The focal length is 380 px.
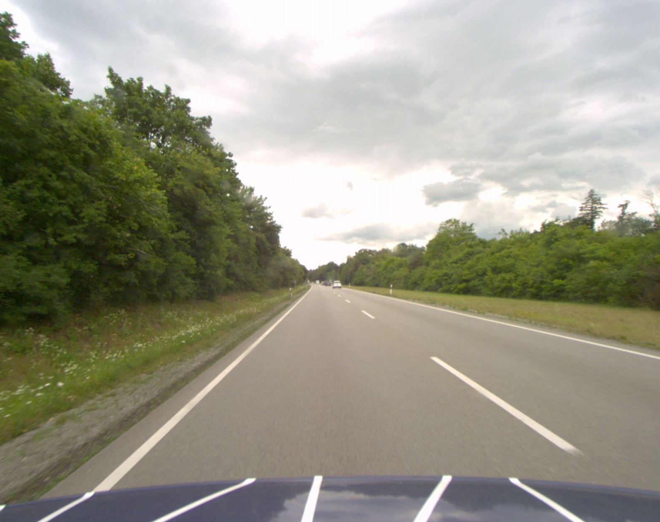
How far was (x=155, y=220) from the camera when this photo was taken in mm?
13801

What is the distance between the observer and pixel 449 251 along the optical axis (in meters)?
64.6

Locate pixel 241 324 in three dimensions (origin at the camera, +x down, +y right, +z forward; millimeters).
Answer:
(2603, -3585, 15124)

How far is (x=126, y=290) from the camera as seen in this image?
13.1m

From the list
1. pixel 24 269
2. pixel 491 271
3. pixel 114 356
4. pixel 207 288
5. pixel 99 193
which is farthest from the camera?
pixel 491 271

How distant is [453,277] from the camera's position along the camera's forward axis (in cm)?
4846

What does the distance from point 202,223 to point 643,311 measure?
24736mm

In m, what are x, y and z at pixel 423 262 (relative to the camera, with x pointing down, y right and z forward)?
(0.48, 17.57, 72.75)

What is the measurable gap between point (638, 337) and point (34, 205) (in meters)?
16.4

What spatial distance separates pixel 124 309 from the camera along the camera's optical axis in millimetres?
14011

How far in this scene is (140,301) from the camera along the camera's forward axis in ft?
50.9

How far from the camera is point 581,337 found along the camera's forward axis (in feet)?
32.2

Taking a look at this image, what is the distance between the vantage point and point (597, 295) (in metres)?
25.3

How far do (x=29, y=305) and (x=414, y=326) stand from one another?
11.1 meters

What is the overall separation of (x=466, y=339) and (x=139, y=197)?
9949 mm

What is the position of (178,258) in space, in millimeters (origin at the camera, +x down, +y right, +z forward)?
(-75, -6651, 16521)

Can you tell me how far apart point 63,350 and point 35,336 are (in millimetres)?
725

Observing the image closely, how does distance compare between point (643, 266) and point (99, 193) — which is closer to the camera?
point (99, 193)

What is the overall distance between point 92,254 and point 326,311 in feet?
40.4

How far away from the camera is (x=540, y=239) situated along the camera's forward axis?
40.2m

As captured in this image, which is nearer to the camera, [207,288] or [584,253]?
[207,288]

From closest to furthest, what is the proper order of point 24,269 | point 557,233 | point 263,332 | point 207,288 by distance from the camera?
point 24,269
point 263,332
point 207,288
point 557,233

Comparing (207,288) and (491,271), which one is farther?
(491,271)
